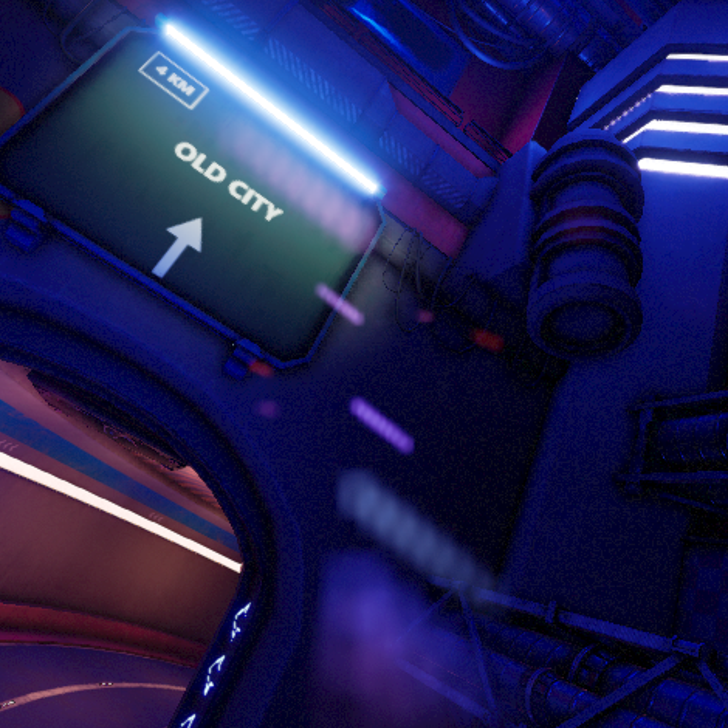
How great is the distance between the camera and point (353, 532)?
11939 millimetres

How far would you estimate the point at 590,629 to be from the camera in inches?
317

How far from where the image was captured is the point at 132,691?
97.6 ft

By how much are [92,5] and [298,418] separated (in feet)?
35.7

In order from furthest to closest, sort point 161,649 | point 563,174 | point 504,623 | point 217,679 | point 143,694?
1. point 161,649
2. point 143,694
3. point 563,174
4. point 217,679
5. point 504,623

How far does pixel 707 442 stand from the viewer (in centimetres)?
1222

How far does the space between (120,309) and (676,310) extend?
629 inches

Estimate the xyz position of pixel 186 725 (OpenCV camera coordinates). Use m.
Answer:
(-4.67, 9.51, 13.13)

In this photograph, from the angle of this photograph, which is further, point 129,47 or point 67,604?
point 67,604

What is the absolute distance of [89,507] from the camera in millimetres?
33016

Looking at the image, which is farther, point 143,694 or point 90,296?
point 143,694

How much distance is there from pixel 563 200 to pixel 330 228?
7.11 metres

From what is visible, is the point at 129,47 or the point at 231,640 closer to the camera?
the point at 129,47

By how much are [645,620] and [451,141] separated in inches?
663

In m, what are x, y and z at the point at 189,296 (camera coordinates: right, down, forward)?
(-3.83, -1.48, 10.82)

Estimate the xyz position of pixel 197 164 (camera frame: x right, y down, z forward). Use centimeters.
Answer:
(-394, -471, 1159)

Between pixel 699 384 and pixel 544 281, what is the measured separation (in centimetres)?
585

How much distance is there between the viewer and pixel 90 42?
11.8 m

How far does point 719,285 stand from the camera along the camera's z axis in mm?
15899

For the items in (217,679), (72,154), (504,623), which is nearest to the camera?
(72,154)

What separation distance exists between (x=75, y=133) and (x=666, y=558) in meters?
16.8

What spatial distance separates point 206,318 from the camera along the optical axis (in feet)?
35.2

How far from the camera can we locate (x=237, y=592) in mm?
14884
